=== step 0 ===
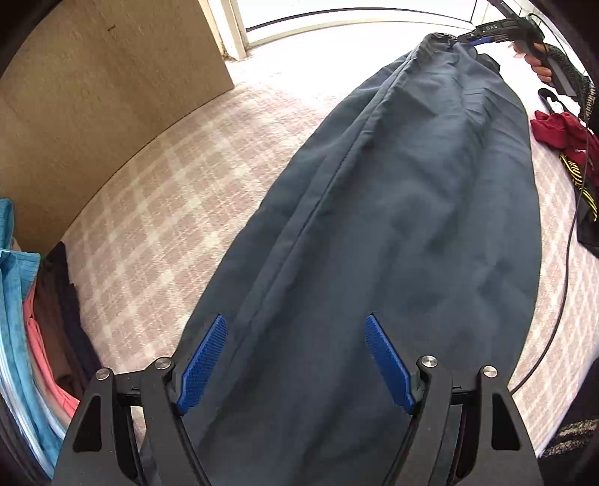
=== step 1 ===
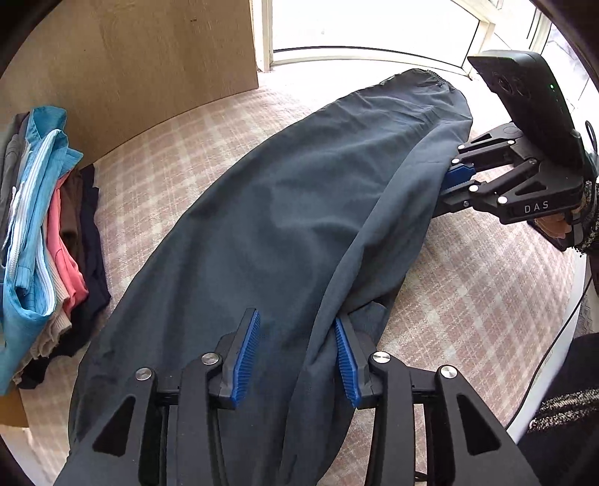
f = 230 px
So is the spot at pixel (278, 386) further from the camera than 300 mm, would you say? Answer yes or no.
no
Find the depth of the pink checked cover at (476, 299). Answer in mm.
About 182 mm from the camera.
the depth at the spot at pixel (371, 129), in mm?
The spot at pixel (371, 129) sits about 252 mm away.
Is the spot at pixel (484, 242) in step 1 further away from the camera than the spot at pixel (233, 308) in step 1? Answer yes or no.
yes
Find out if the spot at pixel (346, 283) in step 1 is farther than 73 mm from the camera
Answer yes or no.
yes
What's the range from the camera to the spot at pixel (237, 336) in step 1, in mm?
96 mm, roughly.
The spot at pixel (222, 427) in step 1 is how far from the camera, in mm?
The depth is 122 mm.
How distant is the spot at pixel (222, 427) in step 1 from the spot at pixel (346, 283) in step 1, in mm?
Around 132 mm.
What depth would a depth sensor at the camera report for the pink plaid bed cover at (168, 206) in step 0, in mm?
Its depth is about 211 mm.
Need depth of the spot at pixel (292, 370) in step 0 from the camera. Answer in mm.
I'd estimate 131 mm.
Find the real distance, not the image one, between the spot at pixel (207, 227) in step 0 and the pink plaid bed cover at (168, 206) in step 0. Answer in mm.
Estimated: 59 mm.
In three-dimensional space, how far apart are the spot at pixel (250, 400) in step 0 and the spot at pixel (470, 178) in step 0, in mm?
Straight line: 254 mm.
